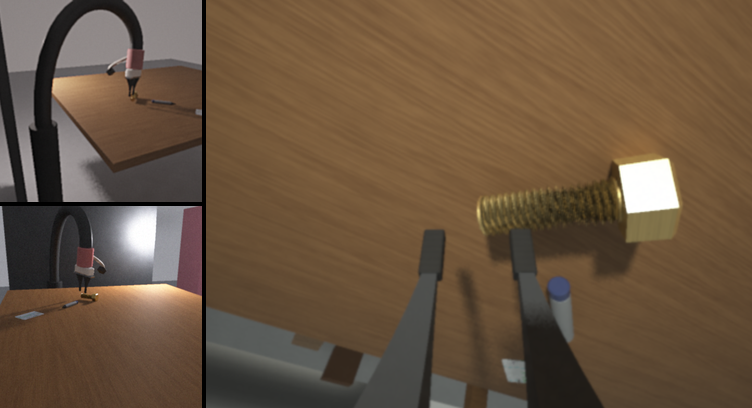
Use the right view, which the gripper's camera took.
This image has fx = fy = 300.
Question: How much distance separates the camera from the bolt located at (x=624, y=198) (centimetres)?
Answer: 11.4 centimetres

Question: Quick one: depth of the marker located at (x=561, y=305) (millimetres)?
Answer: 202 millimetres

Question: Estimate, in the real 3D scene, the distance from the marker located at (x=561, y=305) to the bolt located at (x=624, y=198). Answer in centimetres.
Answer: 11.2 centimetres

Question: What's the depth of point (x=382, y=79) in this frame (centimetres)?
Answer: 11.8 centimetres

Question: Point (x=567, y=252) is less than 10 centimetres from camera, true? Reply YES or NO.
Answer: NO

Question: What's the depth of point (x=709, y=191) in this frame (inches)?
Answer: 5.5 inches

